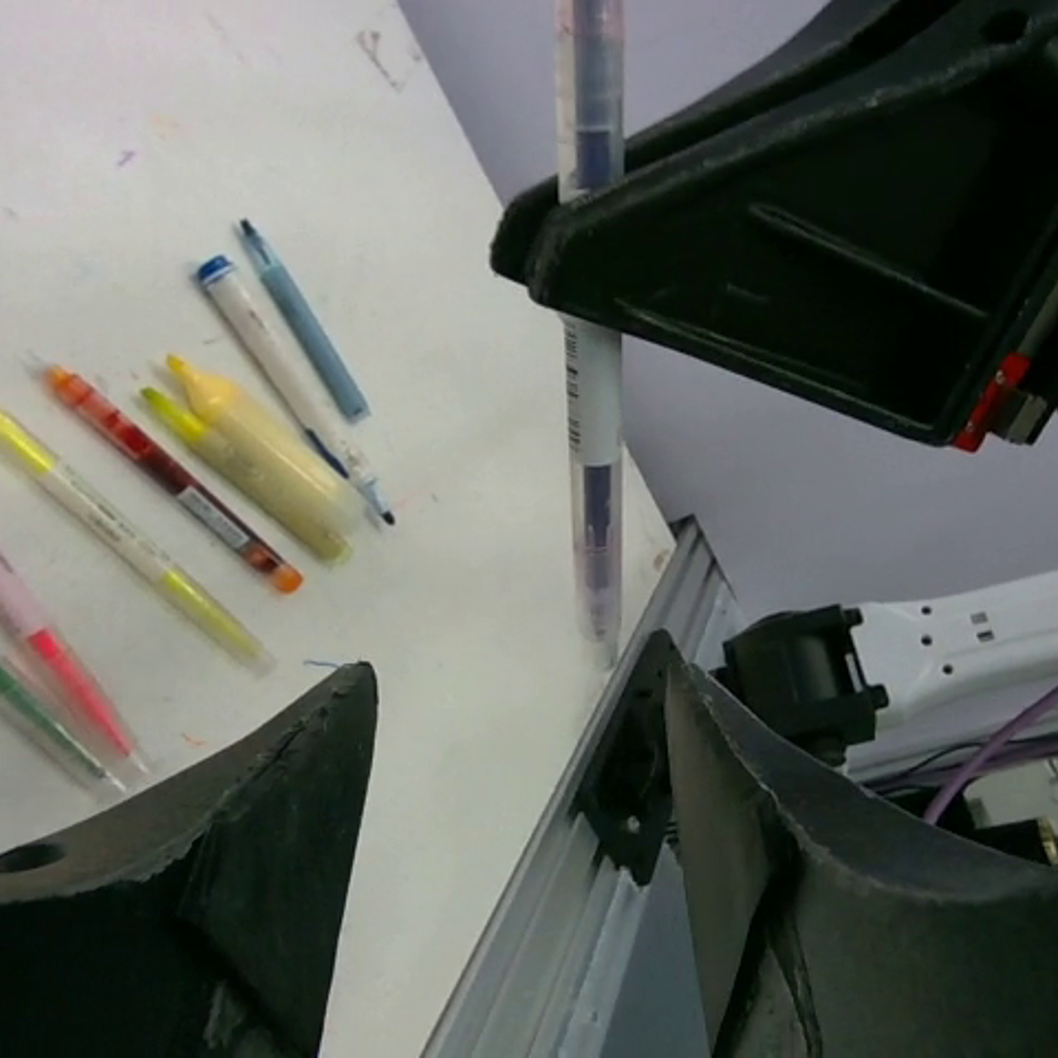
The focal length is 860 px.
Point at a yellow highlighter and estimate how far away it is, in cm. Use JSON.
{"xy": [1, 428], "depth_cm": 26.0}
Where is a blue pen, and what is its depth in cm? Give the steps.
Pixel: (274, 274)
Edge pixels: (241, 221), (360, 417)
Apparent span = √((360 - 241)² + (417 - 221)²) = 229 px
Actual span ≈ 10.5 cm
Distance = focal length · actual span / apparent span = 860 · 10.5 / 229 = 39.4 cm
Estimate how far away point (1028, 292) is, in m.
0.143
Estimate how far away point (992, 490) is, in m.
0.731
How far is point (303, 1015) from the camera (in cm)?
10.6
